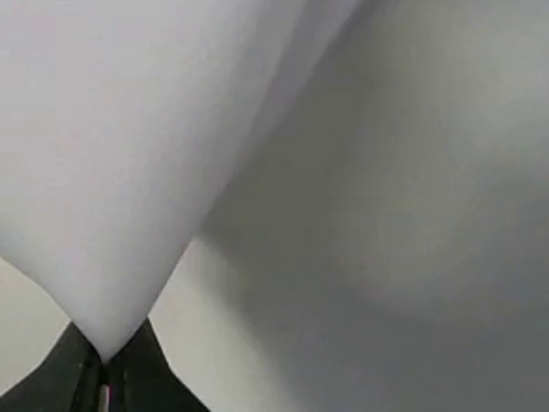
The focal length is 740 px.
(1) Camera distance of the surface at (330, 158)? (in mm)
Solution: Its depth is about 153 mm.
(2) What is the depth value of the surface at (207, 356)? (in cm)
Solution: The depth is 19.8 cm.
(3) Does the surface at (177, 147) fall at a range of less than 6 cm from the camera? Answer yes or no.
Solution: no
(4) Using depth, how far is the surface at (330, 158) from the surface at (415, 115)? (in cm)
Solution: 2.0 cm
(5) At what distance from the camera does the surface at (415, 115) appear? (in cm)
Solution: It's about 13.9 cm away.
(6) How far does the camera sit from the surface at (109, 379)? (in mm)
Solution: I'd say 100 mm.
